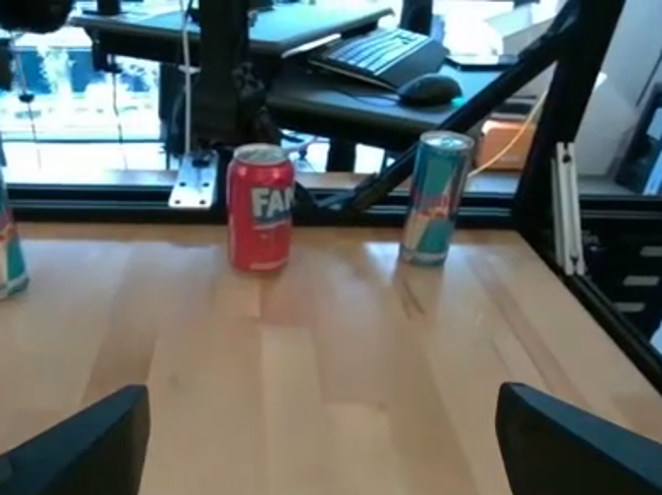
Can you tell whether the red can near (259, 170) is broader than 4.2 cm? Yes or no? Yes.
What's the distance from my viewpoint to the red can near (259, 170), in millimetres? 514 mm.
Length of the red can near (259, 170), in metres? 0.127 m.
